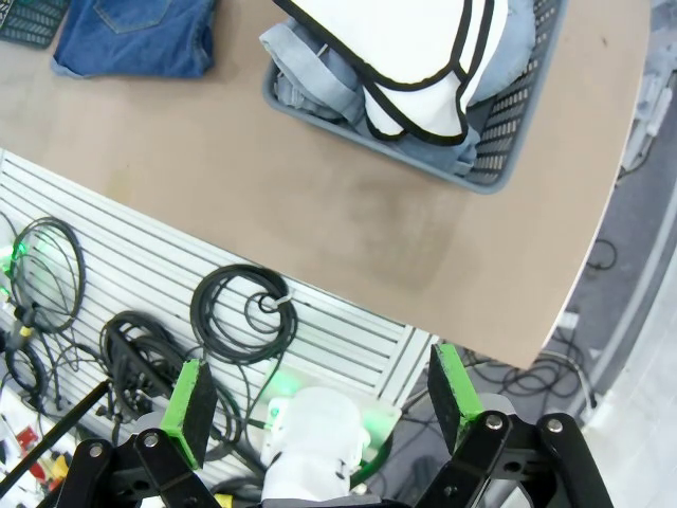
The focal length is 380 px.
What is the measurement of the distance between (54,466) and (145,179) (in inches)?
28.65

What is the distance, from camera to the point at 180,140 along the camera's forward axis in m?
0.43

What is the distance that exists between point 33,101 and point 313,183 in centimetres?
49.6

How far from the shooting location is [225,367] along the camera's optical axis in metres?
0.64

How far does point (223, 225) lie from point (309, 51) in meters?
0.24

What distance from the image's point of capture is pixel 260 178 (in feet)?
1.43

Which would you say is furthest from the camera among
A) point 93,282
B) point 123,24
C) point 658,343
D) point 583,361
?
point 583,361

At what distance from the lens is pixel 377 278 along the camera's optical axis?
0.45 meters

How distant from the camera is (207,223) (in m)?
0.45

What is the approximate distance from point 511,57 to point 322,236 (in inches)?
11.02

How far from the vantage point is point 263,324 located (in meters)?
0.62

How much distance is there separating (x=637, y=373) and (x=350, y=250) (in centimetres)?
144.9

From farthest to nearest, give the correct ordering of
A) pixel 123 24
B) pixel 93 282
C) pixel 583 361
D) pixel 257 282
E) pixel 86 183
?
pixel 583 361
pixel 93 282
pixel 257 282
pixel 86 183
pixel 123 24

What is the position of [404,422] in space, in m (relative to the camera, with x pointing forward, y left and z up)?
(1.491, -0.274, -0.656)

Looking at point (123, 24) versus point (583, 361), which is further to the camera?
point (583, 361)

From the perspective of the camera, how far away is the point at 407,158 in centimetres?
30.2

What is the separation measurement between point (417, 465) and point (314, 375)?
3.945 ft

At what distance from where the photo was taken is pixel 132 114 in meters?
0.43

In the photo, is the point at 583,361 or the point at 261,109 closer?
the point at 261,109

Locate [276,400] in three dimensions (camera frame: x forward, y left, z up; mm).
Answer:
(614, 104, -228)

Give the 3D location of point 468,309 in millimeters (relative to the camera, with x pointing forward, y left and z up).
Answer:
(446, -156, -54)

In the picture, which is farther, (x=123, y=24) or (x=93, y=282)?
(x=93, y=282)

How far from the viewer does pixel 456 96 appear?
0.28 meters
